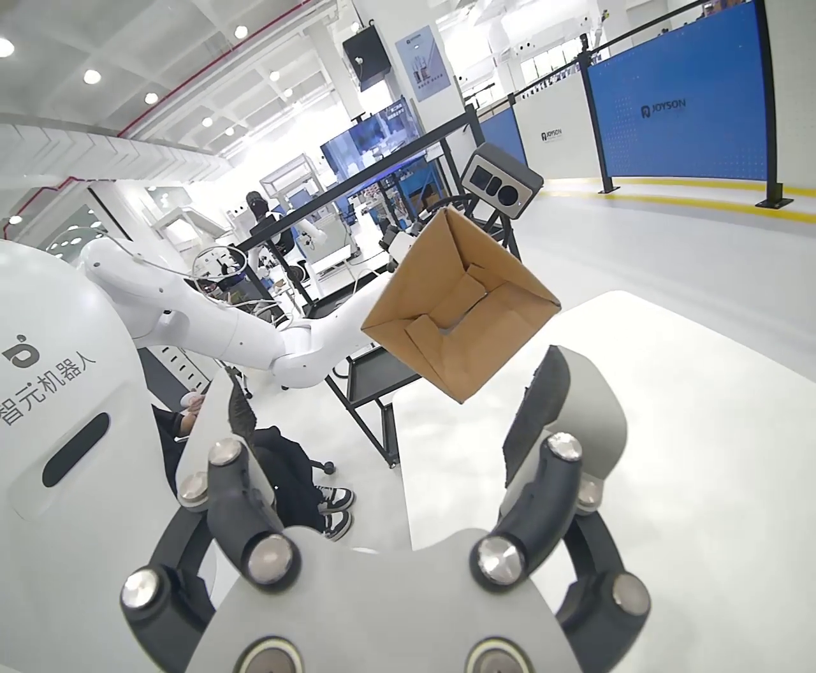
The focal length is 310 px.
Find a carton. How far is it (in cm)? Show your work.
Pixel: (455, 305)
Opposite edges: (413, 369), (506, 251)
Apparent span = √((506 - 413)² + (369 - 251)²) = 150 px
Actual span ≈ 9.0 cm
Depth = focal length × actual span / apparent span = 310 × 9.0 / 150 = 18.6 cm
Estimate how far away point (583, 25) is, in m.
3.500
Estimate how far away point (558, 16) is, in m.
3.760
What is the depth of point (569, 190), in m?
3.800
